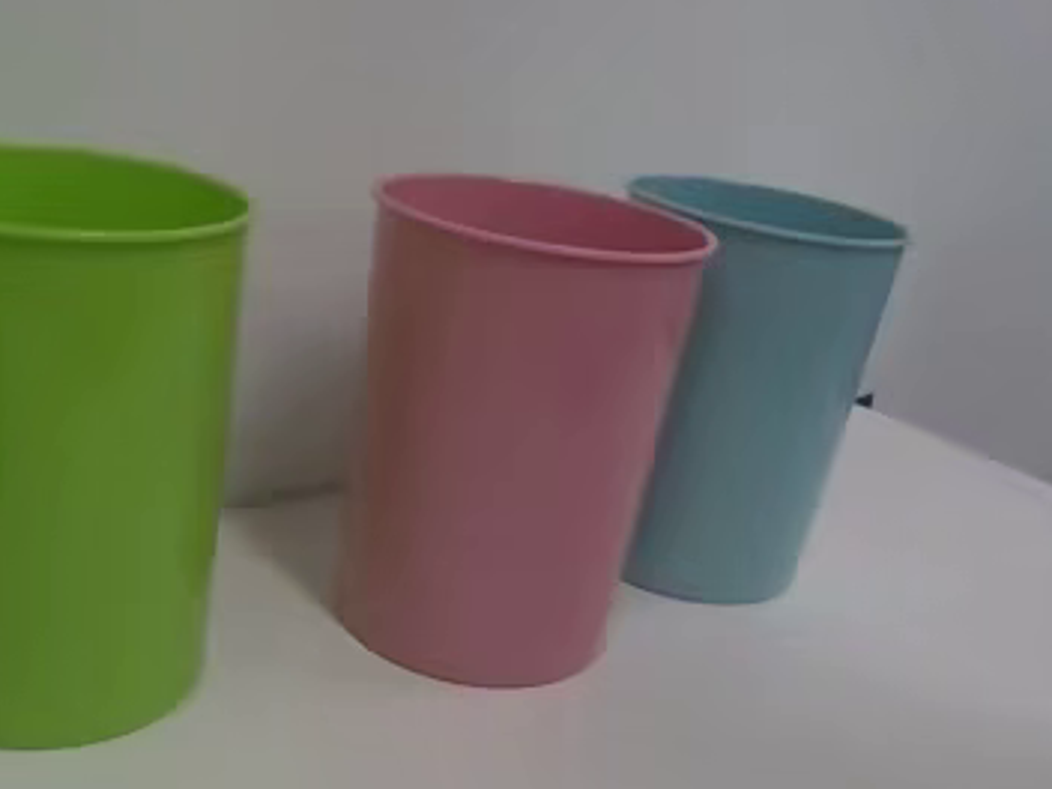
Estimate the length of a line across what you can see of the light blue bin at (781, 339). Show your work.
True size ≈ 26.0 cm
Opposite edges: (763, 599), (769, 190)
Size in the image = sqrt((769 - 763)^2 + (599 - 190)^2) = 409 px
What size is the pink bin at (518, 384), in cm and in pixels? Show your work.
True size ≈ 26.6 cm
Opposite edges: (483, 682), (549, 187)
Size in the image = sqrt((549 - 483)^2 + (682 - 187)^2) = 499 px
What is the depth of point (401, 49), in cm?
65.3
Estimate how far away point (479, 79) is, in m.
0.692
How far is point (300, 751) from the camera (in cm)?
52.1
